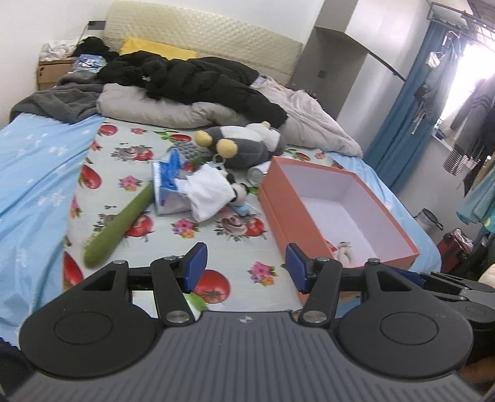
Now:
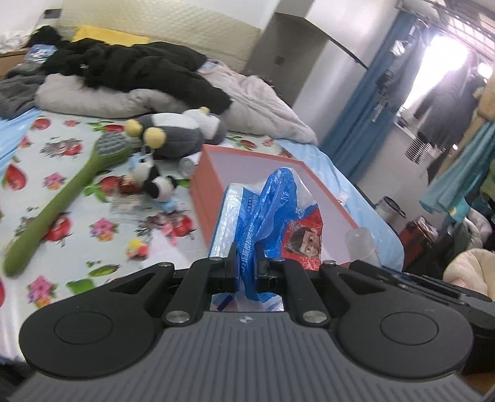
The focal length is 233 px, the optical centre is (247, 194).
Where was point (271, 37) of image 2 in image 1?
[312, 51]
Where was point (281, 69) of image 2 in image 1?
[324, 82]
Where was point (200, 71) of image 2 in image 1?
[252, 86]
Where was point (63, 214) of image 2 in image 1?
[144, 213]
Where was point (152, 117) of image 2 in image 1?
[220, 129]
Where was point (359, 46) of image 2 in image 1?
[397, 59]
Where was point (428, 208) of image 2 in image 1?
[465, 219]
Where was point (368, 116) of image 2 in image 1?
[407, 129]
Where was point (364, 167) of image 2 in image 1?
[404, 179]
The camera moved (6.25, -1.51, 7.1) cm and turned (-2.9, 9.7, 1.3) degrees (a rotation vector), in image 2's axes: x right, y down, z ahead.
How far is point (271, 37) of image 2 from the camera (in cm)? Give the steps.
In image 1: (312, 51)
Lens distortion: too large to triangulate
Estimated depth ≈ 194.0 cm
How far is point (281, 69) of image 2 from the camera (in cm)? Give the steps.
In image 1: (324, 82)
Lens distortion: too large to triangulate
Estimated depth ≈ 223.2 cm
